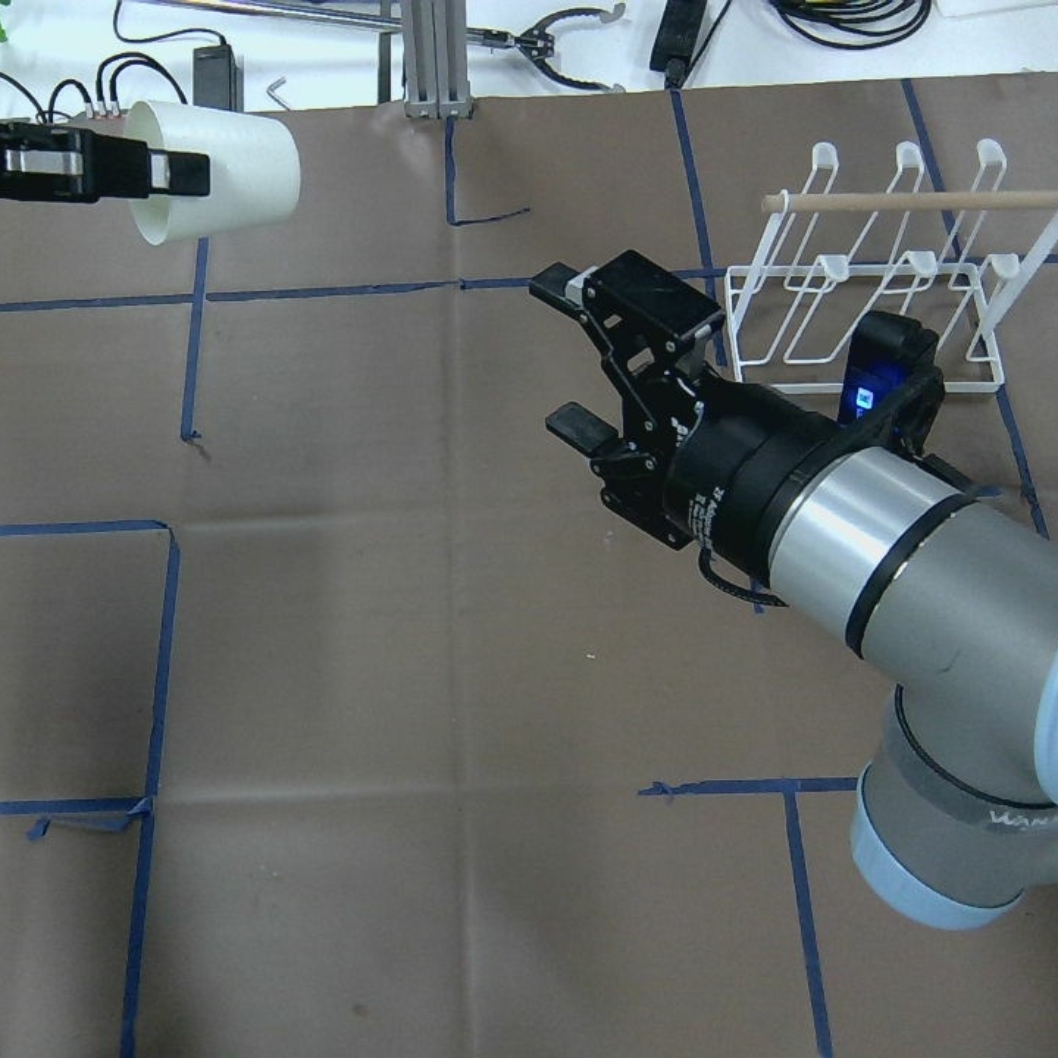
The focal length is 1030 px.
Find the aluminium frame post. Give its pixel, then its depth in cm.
(435, 80), 102.6 cm
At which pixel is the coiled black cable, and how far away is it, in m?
(841, 24), 1.204 m
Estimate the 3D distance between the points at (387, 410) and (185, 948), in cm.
47.2
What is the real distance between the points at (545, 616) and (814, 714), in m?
0.22
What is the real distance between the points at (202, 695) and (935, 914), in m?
0.56
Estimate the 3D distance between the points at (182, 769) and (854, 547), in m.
0.58
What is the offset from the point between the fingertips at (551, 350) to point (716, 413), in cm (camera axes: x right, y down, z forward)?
5.8, 4.5, -10.5
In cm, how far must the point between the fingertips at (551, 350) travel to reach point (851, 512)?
19.8
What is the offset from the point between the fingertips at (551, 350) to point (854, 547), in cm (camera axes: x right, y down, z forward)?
9.7, 10.1, -15.1
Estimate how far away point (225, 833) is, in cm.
78.1
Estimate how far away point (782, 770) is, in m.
0.78
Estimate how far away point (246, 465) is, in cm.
91.4
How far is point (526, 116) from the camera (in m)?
1.07
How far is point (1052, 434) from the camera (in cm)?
88.4
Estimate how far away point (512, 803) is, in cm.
78.0
